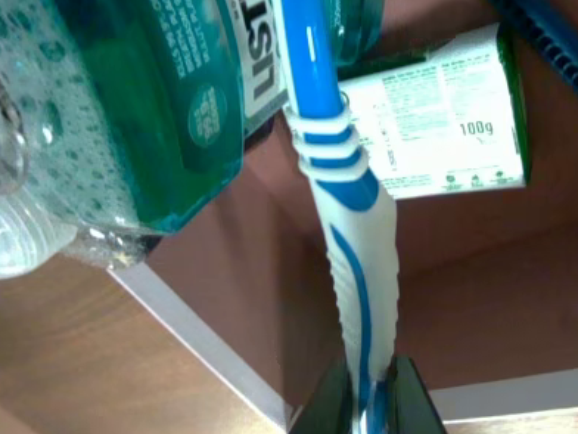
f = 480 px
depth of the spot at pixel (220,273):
22.0 cm.
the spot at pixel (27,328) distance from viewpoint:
52.7 cm.
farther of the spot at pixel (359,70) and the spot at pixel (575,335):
The spot at pixel (359,70).
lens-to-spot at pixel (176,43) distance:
8.1 cm.
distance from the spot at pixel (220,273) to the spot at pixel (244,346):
3.3 cm.
